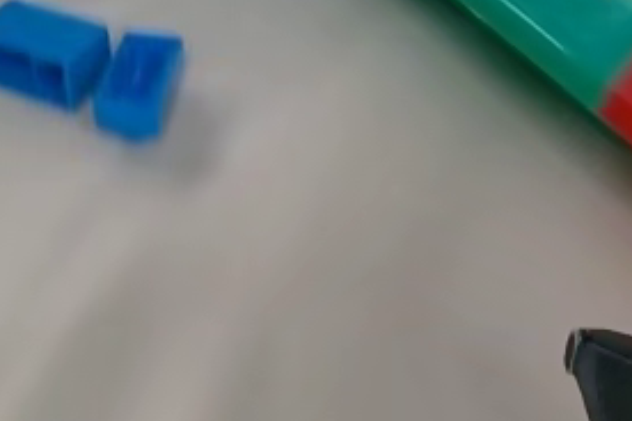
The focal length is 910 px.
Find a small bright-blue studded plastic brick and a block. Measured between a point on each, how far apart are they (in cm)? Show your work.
Small bright-blue studded plastic brick: pixel (40, 51), depth ≈ 21.6 cm
Block: pixel (136, 94), depth ≈ 21.0 cm
Gap in the image plane ≈ 2.6 cm
Depth gap = 21.6 − 21.0 = 0.6 cm
Straight-line distance = √(gap in the image plane² + depth gap²) = √(2.6² + 0.6²) = 2.7 cm
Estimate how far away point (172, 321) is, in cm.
17.6
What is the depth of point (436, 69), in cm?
23.4
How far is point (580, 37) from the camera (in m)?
0.192
